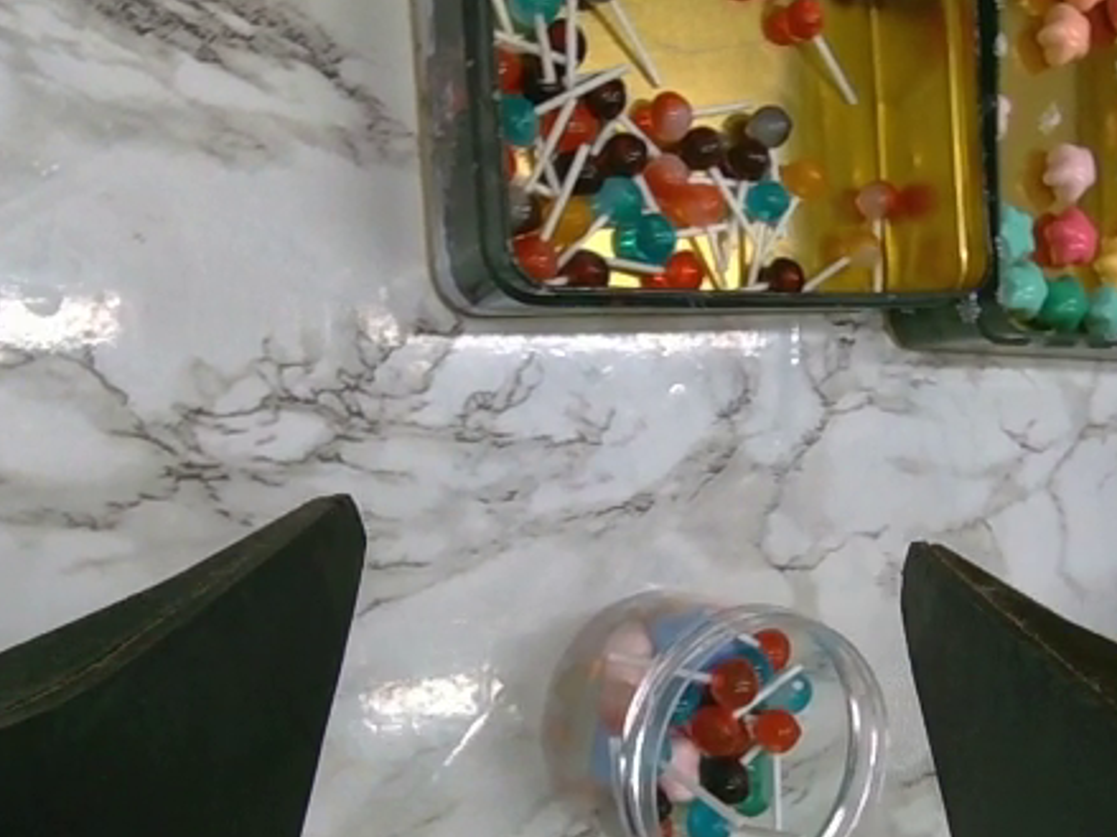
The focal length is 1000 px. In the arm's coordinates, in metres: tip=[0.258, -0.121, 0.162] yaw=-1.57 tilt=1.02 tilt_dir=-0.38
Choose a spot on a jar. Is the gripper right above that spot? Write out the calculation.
Jar: pixel (716, 733)
Going straight down, the gripper lands at: (367, 529)
Offset right in the picture ≈ 0.089 m
Offset up in the picture ≈ -0.059 m
Picture right, in the arm's axes = (cos(yaw), sin(yaw)) = (cos(-1.57), sin(-1.57)) = (0.001, -1.000)
Picture up, in the arm's axes = (-sin(yaw), cos(yaw)) = (1.000, 0.001)
Move = offset right · picture right + offset up · picture up = 0.089 · (0.001, -1.000) + (-0.059) · (1.000, 0.001) = (-0.059, -0.089) m
Target = tip + move = (0.258, -0.121) + (-0.059, -0.089) = (0.199, -0.210) m
Distance to move = √((-0.059)² + (-0.089)²) = 0.107 m
Lined up (within 0.02 m)? 0.107 ≥ 0.02, so no
